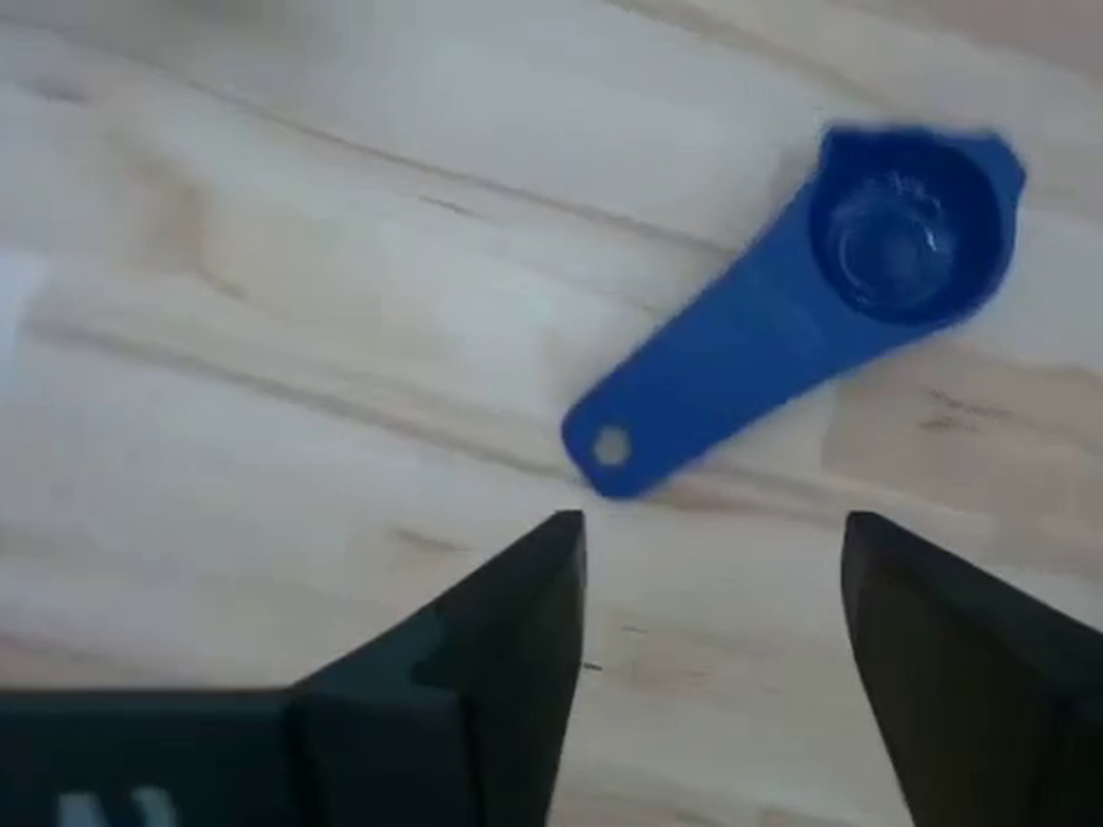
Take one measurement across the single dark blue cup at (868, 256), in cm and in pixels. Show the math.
Real size ≈ 12.3 cm
Edges: (659, 483), (982, 134)
Size in pixels = √((982 - 659)² + (483 - 134)²) = 476 px
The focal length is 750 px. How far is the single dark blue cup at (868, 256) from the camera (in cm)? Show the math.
Distance from the camera = focal length × real size / size in pixels = 750 × 12.3 / 476 = 19.4 cm
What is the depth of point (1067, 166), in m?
0.214
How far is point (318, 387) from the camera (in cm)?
19.9
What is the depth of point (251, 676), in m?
0.193
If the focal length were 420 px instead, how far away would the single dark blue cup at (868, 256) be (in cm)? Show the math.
Distance from the camera = focal length × real size / size in pixels = 420 × 12.3 / 476 = 10.9 cm
